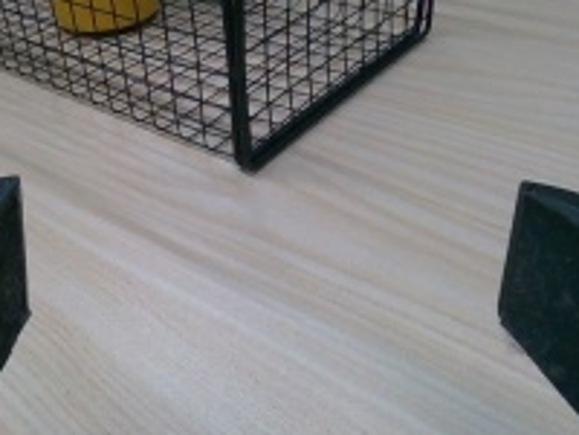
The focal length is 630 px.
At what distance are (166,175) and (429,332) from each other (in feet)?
0.35

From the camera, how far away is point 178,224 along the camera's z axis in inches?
8.11

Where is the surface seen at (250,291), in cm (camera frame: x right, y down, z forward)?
(-1.2, 2.1, 18.4)

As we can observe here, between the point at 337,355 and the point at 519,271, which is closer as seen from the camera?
the point at 519,271

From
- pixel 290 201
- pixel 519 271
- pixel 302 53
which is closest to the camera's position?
pixel 519 271

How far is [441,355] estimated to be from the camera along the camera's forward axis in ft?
0.55

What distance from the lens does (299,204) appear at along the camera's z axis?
21.4 cm

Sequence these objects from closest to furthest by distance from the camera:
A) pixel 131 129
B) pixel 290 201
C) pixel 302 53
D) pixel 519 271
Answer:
pixel 519 271 → pixel 290 201 → pixel 131 129 → pixel 302 53

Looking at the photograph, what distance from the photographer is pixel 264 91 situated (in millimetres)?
274

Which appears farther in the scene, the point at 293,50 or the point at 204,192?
the point at 293,50

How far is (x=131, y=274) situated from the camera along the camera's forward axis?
18.9 centimetres

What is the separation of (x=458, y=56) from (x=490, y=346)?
169 mm

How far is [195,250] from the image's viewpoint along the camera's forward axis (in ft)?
0.64

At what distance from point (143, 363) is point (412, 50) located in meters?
0.21

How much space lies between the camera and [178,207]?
21.3cm

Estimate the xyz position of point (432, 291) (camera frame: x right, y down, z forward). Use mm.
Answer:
(39, 20, 185)

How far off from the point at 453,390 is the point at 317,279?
0.154 feet

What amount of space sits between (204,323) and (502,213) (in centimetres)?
10.2

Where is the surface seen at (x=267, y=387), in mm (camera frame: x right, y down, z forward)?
(-6, 41, 159)

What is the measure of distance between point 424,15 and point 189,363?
0.22 meters

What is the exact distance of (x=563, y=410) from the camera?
0.16 meters

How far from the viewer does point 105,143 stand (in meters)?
0.24

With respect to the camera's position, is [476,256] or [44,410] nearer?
[44,410]
